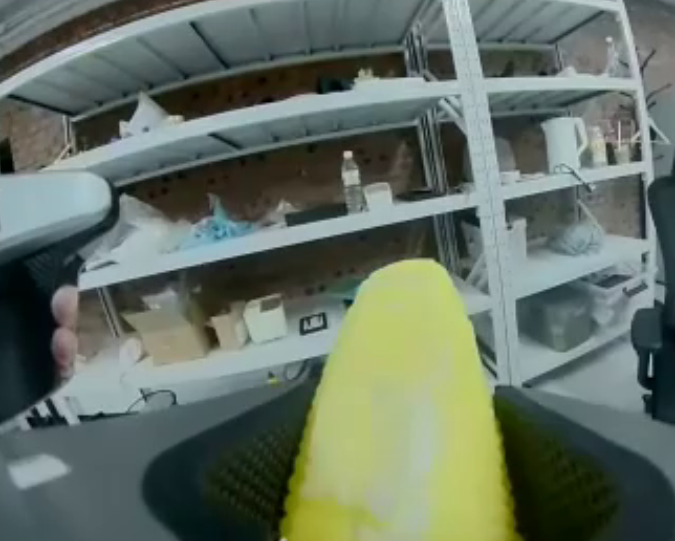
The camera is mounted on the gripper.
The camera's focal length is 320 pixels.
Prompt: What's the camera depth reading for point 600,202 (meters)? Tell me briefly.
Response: It's roughly 1.7 meters from the lens.

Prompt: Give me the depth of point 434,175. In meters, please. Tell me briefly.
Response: It's about 1.6 meters away.

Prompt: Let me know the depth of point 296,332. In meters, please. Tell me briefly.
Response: The depth is 1.3 meters.

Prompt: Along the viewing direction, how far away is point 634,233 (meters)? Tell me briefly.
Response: Depth: 1.7 meters.

